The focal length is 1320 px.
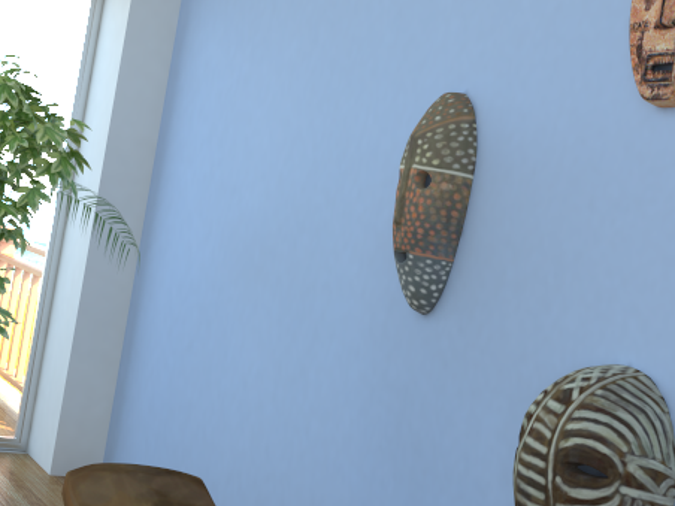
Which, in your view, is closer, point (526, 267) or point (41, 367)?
point (526, 267)

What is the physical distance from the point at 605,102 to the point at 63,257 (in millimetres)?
3242

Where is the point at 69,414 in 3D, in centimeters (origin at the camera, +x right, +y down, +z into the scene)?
(-103, 62, 514)

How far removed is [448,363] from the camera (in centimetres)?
305

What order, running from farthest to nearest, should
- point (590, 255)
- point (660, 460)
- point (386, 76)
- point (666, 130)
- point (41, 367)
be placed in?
point (41, 367) → point (386, 76) → point (590, 255) → point (666, 130) → point (660, 460)

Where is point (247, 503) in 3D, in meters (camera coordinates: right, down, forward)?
(-0.27, 0.74, 3.94)

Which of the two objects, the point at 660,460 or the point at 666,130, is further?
the point at 666,130

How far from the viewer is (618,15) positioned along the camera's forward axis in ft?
8.69

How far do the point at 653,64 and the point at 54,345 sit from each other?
342 cm

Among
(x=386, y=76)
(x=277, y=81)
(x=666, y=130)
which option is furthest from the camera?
(x=277, y=81)

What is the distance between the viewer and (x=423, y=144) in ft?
10.2

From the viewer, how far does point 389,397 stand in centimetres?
328

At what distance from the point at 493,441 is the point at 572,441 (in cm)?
51

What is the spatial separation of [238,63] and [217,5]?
15.2 inches

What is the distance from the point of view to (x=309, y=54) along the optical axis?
3997 mm

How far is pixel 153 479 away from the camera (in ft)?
9.91

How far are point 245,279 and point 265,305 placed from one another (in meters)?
0.19

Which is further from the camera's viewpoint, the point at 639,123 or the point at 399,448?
the point at 399,448

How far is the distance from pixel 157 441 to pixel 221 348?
0.60 metres

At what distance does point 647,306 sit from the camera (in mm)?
2459

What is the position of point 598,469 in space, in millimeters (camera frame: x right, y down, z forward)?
(453, 376, 2319)

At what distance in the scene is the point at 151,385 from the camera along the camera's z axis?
15.9 ft

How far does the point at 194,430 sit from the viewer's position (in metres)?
4.40
